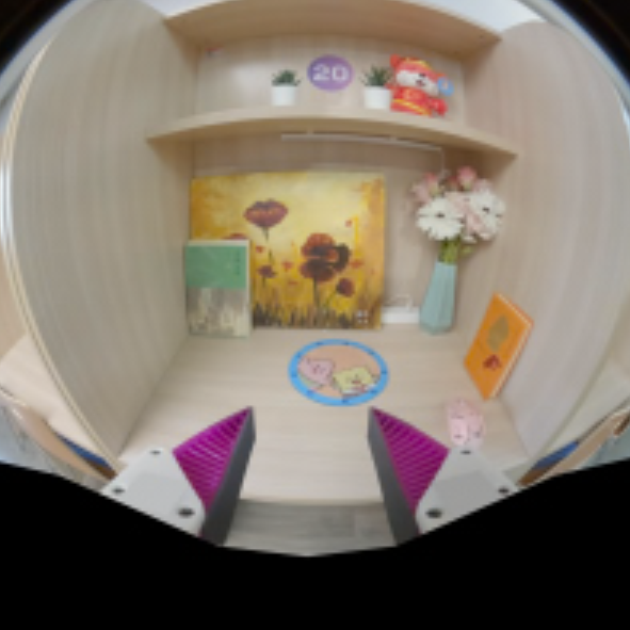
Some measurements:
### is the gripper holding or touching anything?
No, the gripper isn't holding or touching anything.

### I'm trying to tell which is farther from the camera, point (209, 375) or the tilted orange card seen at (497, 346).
Point (209, 375)

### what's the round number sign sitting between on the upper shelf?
It's between two small potted plants.

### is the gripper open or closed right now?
The gripper is open.

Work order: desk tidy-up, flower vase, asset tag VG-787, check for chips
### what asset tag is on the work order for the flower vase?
The asset tag is VG-787.

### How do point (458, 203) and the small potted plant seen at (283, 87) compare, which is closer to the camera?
The small potted plant seen at (283, 87)

